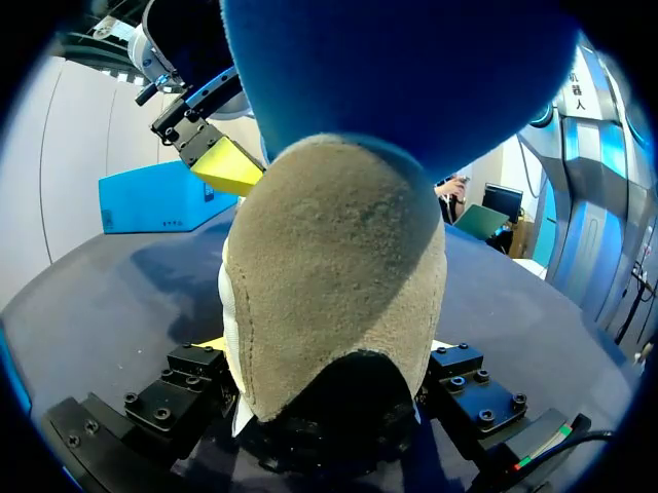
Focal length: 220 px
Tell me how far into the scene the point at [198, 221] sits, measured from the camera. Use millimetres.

It's roughly 394mm from the lens.

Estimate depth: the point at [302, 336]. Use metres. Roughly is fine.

The point at [302, 336] sits about 0.05m away.

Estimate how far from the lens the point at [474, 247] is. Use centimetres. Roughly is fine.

The point at [474, 247] sits about 38cm away.

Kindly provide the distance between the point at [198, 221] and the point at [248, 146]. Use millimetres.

Approximately 2314mm.

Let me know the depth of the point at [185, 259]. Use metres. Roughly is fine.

Looks like 0.25m.

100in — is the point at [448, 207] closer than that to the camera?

Yep

